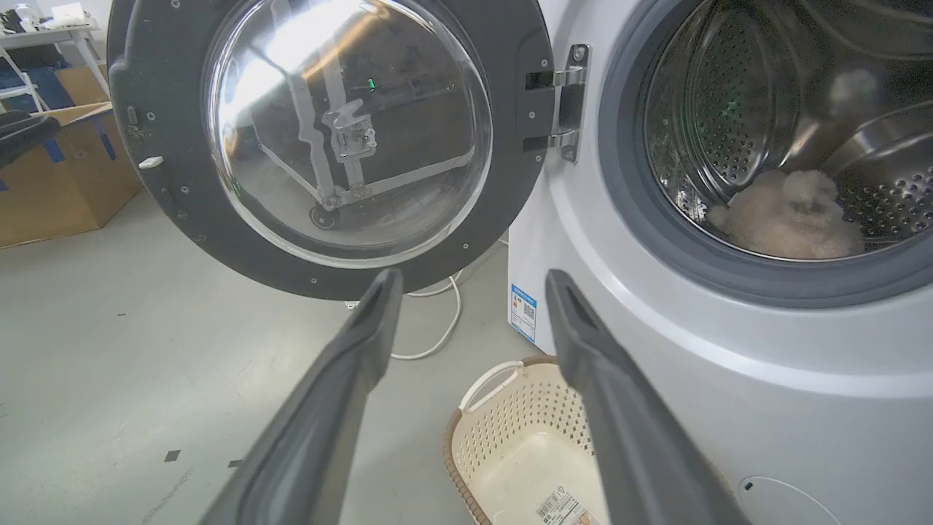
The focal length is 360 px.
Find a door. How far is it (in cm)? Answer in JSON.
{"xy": [336, 138], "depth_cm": 33.0}
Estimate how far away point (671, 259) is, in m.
0.425
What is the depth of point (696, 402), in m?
0.440
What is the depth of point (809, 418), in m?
0.336
